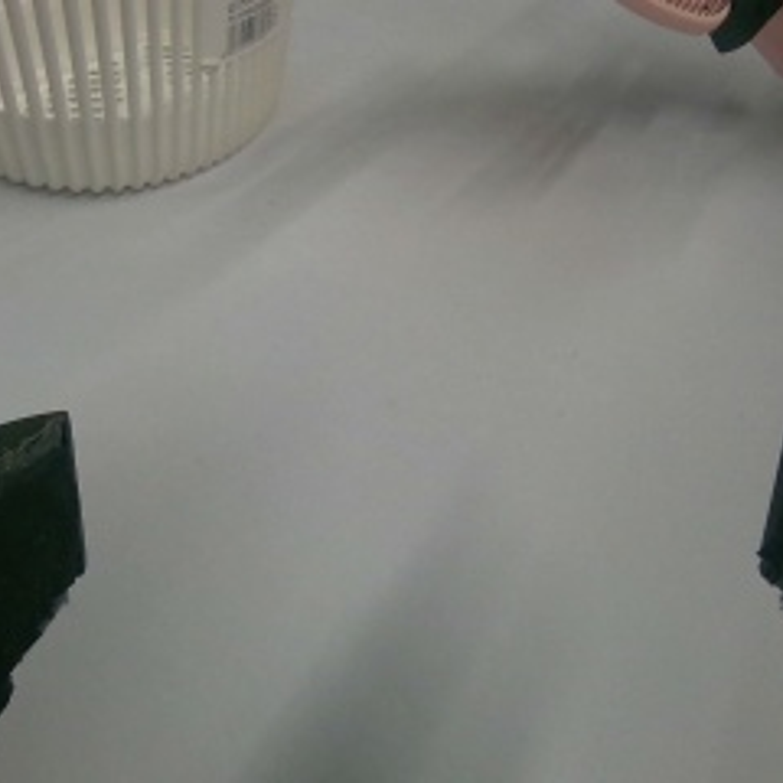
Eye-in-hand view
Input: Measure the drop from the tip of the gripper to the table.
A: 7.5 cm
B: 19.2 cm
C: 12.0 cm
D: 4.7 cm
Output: A
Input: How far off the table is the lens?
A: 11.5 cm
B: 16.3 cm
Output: B
